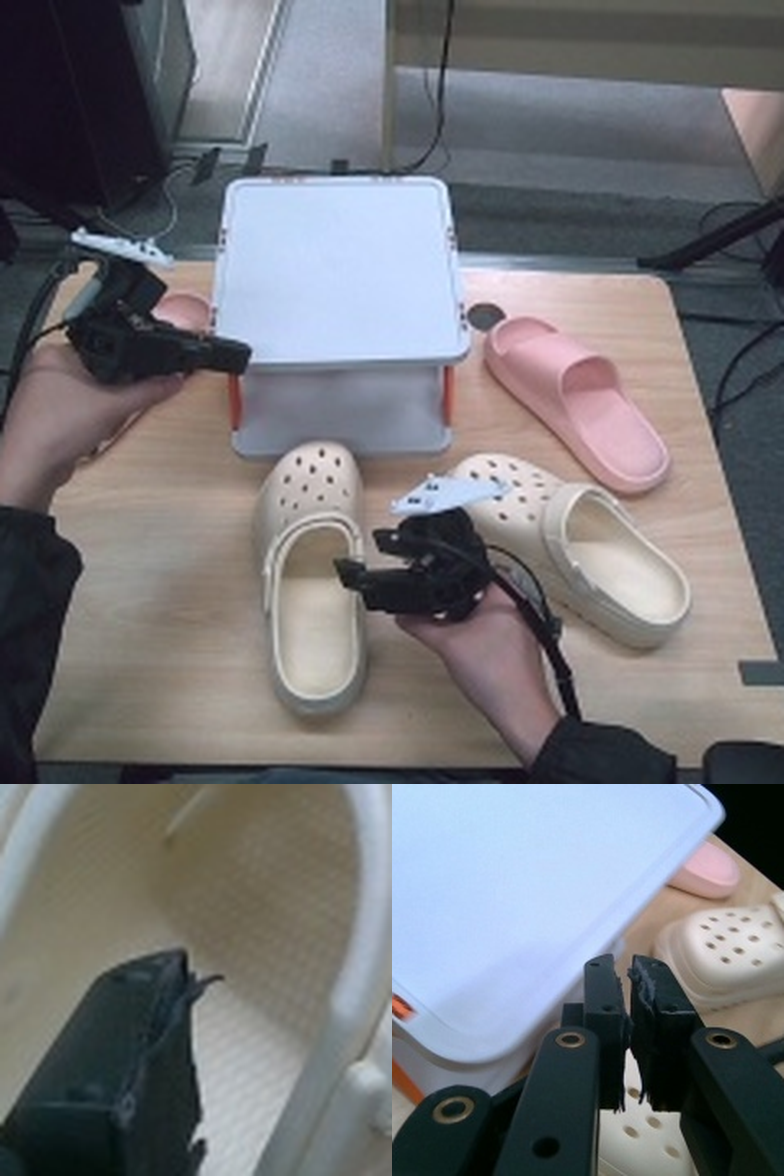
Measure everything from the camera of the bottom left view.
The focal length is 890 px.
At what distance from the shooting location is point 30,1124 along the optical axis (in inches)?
2.94

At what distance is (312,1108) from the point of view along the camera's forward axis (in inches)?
3.85

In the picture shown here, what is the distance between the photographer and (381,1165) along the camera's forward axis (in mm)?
111

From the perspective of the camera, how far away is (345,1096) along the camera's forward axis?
0.096m

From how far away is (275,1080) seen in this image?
19.1cm
